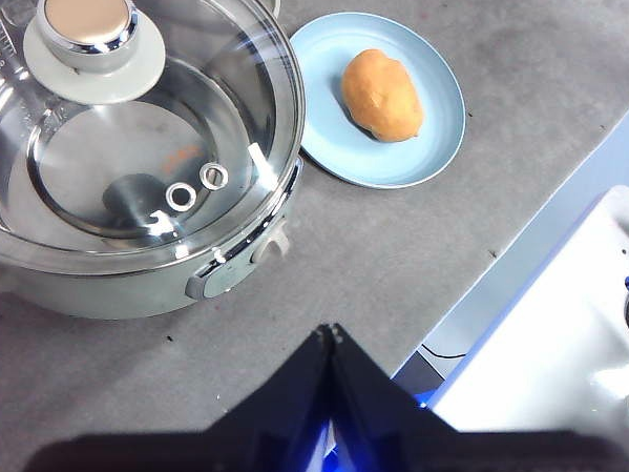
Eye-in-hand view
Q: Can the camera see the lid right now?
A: Yes
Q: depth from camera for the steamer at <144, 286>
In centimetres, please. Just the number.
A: 28.6
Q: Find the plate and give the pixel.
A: <437, 148>
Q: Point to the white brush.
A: Can't see any white brush
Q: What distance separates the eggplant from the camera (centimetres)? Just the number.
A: No eggplant in this image
